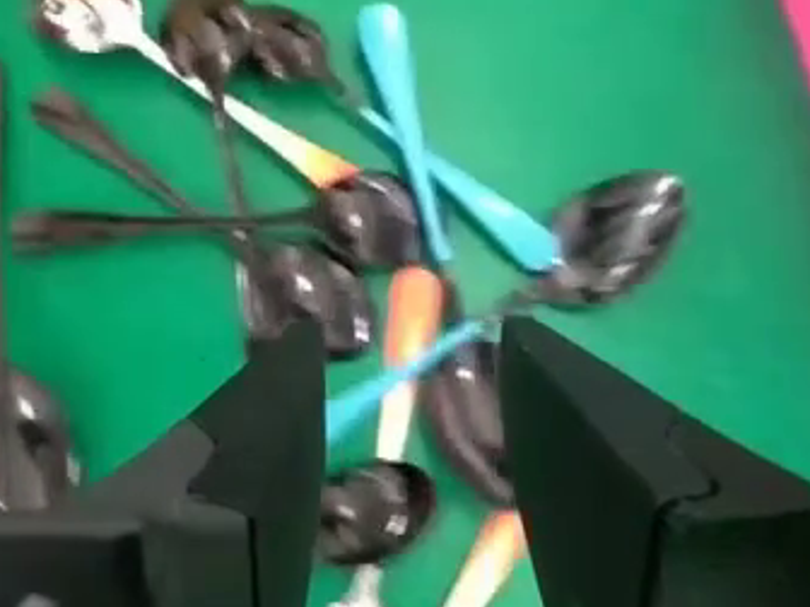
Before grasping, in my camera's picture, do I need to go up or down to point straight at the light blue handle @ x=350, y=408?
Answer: I'd say down.
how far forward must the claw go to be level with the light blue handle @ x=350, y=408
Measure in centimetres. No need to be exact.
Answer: 15 cm forward.
